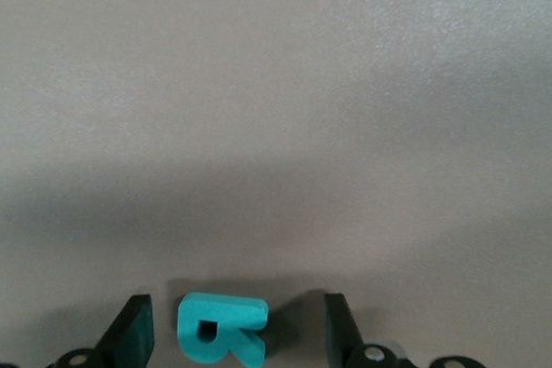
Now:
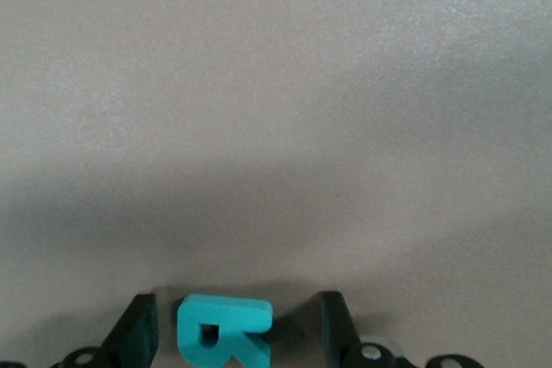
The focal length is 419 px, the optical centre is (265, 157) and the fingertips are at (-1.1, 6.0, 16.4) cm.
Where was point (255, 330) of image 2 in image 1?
[251, 327]
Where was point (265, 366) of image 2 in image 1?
[260, 361]
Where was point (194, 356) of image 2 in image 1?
[193, 351]
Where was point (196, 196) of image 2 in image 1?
[198, 200]
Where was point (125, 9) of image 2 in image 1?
[135, 21]
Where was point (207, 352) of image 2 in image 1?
[205, 347]
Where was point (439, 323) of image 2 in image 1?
[424, 323]
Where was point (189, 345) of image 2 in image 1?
[188, 340]
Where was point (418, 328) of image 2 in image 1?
[406, 327]
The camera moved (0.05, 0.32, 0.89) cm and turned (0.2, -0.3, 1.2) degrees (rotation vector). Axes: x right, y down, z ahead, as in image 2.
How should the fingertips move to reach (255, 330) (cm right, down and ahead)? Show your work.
Match in image 1: (251, 327)
Lens distortion: small
With the camera's turn undone = (251, 327) rotated by (-0.2, 0.3, -1.2) degrees = (257, 329)
Disparity in x = 257 - 255 = 2 px, too small to triangulate
Estimated depth ≈ 14.6 cm
Right of the camera = (x - centre x) × depth / focal length = (255 - 265) × 14.6 / 419 = -0.3 cm
Down from the camera = (y - centre y) × depth / focal length = (330 - 157) × 14.6 / 419 = 6.0 cm
Offset = (right, down, depth) - fingertips = (-0.3, 6.0, 14.6) - (-1.1, 6.0, 16.4) = (0.8, 0.0, -1.8) cm
If I closed now, would that point be between the fingertips? yes
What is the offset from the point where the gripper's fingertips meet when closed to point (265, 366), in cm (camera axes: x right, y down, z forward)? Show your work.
Match in image 1: (260, 361)
Lens distortion: small
With the camera's turn undone = (260, 361) rotated by (-0.2, 0.3, -1.2) degrees = (266, 363)
Disparity in y = 363 - 366 = -3 px, too small to triangulate
Estimated depth ≈ 14.7 cm
Right of the camera = (x - centre x) × depth / focal length = (265 - 265) × 14.7 / 419 = 0.0 cm
Down from the camera = (y - centre y) × depth / focal length = (366 - 157) × 14.7 / 419 = 7.3 cm
Offset = (right, down, depth) - fingertips = (0.0, 7.3, 14.7) - (-1.1, 6.0, 16.4) = (1.1, 1.3, -1.7) cm
If I closed now, would that point be between the fingertips? maybe
